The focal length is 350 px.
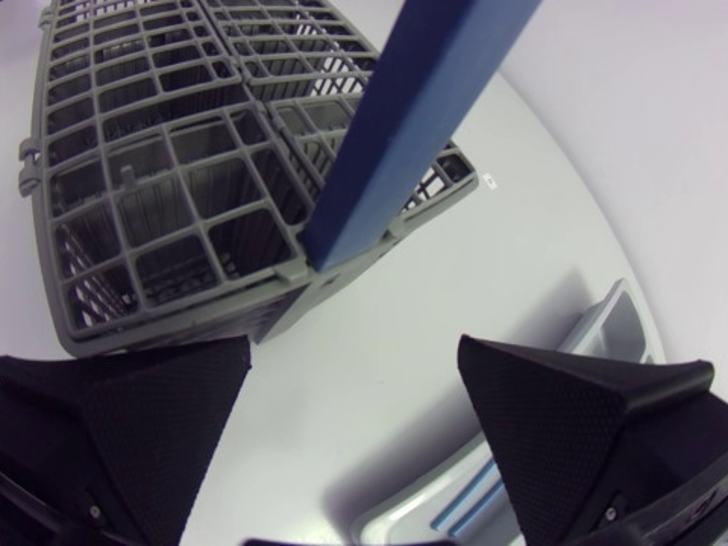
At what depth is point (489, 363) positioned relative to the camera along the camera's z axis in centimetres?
8.5

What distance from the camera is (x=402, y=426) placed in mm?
205

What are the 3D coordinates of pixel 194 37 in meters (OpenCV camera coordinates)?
(-0.066, -0.091, 0.099)

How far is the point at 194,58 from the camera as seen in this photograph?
0.321 feet

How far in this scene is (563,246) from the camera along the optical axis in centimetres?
36.5

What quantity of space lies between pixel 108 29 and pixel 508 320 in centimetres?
33.2

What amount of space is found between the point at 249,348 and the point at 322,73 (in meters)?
0.104

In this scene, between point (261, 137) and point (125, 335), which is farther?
point (261, 137)

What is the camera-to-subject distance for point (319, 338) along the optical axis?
8.09 inches

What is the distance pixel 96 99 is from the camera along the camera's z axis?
7.5 centimetres

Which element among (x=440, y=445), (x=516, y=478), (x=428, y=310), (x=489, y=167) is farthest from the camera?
(x=489, y=167)

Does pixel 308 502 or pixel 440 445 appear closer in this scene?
pixel 308 502

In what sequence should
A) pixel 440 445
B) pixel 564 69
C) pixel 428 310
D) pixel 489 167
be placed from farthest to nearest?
pixel 564 69
pixel 489 167
pixel 428 310
pixel 440 445

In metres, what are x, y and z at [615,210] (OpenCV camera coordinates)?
(0.424, -0.100, 0.463)

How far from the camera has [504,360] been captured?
0.077 m

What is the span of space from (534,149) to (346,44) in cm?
39.1

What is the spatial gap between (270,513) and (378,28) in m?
0.535

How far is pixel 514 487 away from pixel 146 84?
0.162 meters

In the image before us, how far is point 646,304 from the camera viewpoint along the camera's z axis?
0.449 metres

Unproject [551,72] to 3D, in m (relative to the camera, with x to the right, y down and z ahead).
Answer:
(0.316, -0.330, 0.441)

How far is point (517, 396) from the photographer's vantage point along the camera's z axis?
0.070 m

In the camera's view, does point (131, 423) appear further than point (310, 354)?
No

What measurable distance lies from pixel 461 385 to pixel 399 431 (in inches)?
2.38
